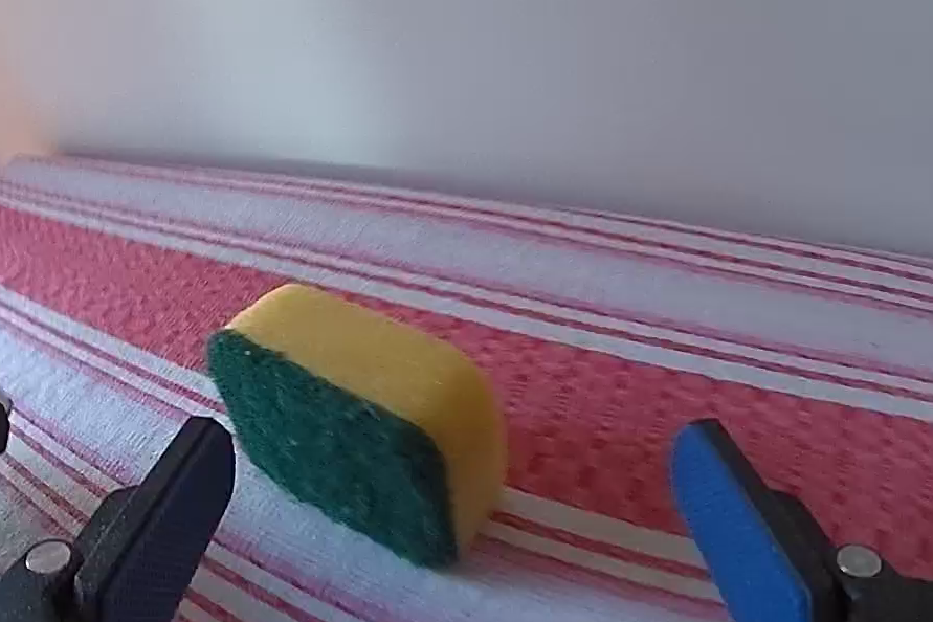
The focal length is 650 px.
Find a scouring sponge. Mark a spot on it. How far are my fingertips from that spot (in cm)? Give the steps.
Where the fingertips would meet: pixel (452, 428), depth ≈ 12.9 cm
Scouring sponge: pixel (358, 411), depth ≈ 13.7 cm
Forward = object depth - fingertip depth = 13.7 - 12.9 = 0.8 cm
Right of the fingertips ≈ -2.0 cm
Down from the fingertips ≈ -0.2 cm
Straight-line distance = sqrt(forward^2 + right^2 + down^2) = sqrt(0.8^2 + (-2.0)^2 + (-0.2)^2) = 2.2 cm
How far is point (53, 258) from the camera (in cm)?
29.8
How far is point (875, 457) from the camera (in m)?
0.156
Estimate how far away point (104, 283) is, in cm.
27.5
